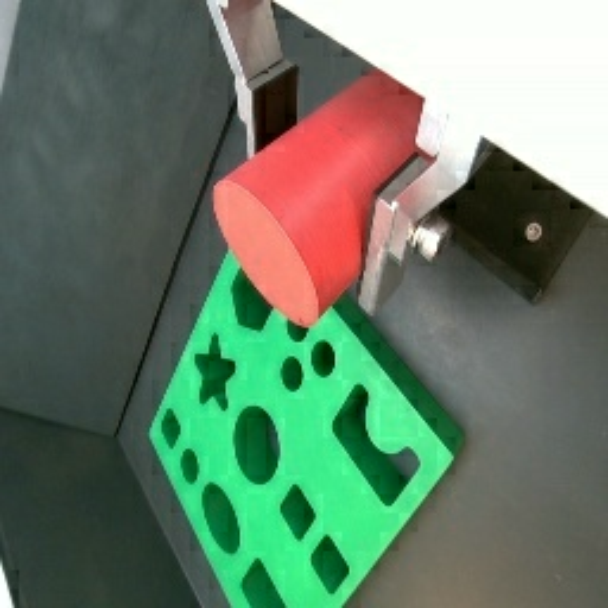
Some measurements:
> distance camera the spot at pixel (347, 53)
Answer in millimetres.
343 mm.
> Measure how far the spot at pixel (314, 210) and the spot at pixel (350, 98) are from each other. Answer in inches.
1.9 in.
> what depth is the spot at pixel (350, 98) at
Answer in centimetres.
14.4 cm.
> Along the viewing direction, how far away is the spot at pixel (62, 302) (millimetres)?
454 mm.
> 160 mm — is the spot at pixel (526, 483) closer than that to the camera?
No.
